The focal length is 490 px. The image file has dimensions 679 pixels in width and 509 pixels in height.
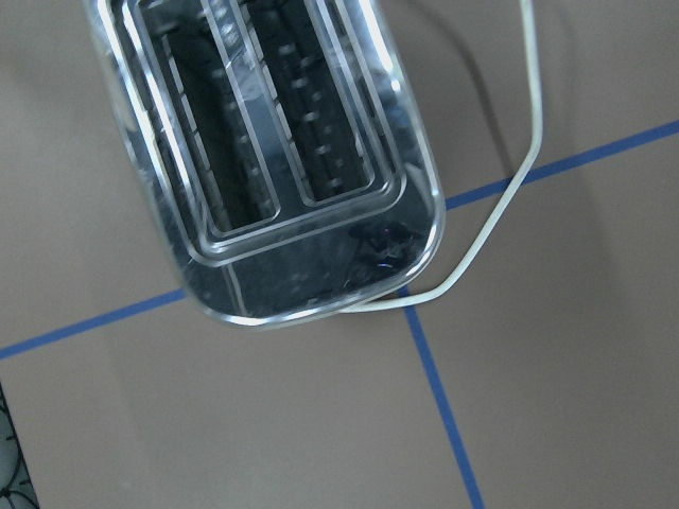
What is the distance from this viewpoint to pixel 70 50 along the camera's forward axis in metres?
0.465

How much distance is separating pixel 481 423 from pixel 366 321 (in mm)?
130

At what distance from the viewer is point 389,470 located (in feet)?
1.408

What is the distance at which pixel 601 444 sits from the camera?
41.0 cm

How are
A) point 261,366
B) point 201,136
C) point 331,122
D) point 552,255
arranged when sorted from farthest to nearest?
point 261,366 > point 552,255 > point 331,122 > point 201,136

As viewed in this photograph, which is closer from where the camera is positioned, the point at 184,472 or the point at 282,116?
the point at 282,116

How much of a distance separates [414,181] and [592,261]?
24.2 centimetres

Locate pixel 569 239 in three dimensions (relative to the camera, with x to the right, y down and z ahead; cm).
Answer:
(19.3, -1.5, 41.4)

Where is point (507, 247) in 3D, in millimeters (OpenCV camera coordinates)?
(143, -8, 420)

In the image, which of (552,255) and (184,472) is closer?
(552,255)

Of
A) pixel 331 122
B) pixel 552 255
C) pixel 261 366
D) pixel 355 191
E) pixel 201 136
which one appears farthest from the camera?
pixel 261 366

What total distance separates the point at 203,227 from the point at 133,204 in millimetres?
231

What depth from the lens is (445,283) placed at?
0.421 m

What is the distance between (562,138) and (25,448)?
22.33 inches

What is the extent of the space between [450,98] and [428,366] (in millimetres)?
233

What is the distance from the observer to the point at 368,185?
0.828 feet

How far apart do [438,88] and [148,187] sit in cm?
27.0

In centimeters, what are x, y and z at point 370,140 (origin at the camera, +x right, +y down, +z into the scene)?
(1.6, -6.0, 25.3)

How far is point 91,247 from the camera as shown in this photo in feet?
1.515

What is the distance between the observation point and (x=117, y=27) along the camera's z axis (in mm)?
268

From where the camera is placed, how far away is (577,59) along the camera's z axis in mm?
414

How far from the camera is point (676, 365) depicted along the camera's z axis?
1.325ft
